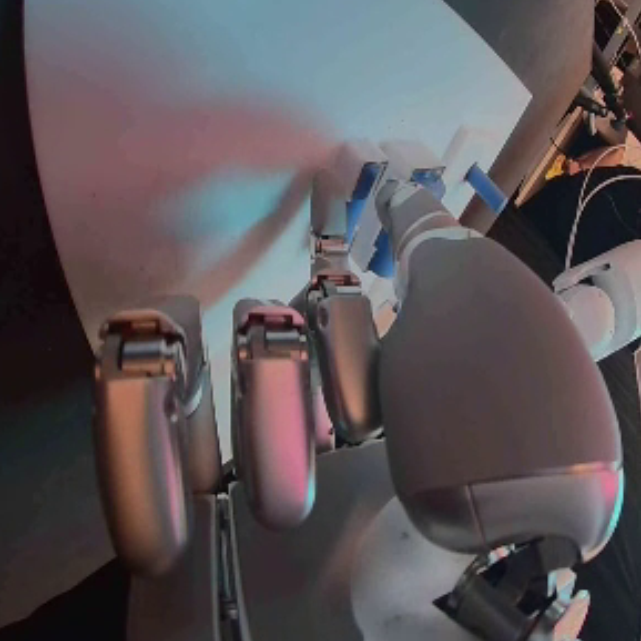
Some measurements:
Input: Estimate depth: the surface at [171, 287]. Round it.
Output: Around 11 cm
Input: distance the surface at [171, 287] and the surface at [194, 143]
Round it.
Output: Around 5 cm
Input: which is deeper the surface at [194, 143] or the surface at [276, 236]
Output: The surface at [276, 236]
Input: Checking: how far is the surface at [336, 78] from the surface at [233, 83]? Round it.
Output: Around 4 cm
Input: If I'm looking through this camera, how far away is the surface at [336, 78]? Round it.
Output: Around 9 cm
